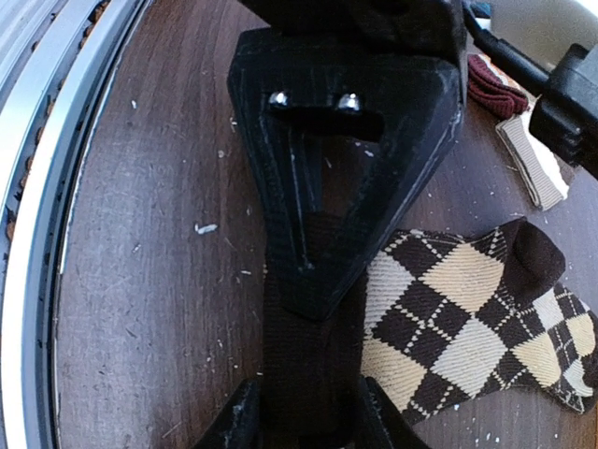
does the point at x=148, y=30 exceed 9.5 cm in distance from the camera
Yes

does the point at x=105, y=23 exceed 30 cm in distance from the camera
No

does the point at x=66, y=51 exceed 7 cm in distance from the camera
Yes

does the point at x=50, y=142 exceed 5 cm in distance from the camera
Yes

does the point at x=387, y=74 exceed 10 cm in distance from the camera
No

